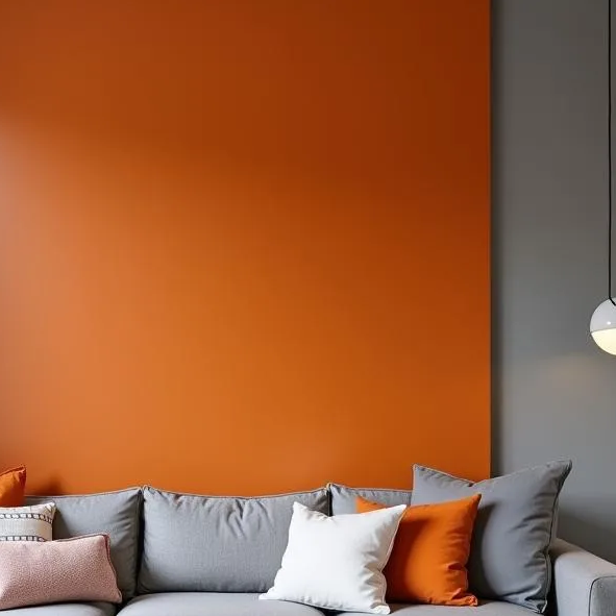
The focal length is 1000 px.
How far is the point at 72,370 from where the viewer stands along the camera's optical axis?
13.3 ft

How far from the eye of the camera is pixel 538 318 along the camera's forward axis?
13.8 ft

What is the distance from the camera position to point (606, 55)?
4.32m

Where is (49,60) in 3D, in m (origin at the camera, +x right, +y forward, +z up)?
(-1.07, 4.16, 1.02)

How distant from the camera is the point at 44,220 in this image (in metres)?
4.10

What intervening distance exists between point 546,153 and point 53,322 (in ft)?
7.04

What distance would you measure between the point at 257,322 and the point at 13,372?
1.03 m

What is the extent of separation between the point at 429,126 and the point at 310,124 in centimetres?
49

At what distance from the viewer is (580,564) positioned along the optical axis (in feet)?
11.0

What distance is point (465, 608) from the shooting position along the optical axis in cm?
340

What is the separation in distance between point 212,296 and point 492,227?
1188 mm

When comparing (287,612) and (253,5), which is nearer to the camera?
(287,612)

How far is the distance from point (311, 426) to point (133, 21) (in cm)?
182

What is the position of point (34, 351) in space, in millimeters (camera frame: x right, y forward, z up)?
(-1121, 4056, -178)

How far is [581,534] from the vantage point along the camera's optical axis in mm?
4157

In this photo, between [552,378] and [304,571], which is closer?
[304,571]

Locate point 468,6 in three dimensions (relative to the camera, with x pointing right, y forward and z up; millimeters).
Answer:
(651, 4270, 1227)

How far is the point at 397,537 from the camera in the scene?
11.6ft

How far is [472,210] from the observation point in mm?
4196

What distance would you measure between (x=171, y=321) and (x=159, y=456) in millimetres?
554

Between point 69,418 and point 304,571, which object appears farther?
point 69,418
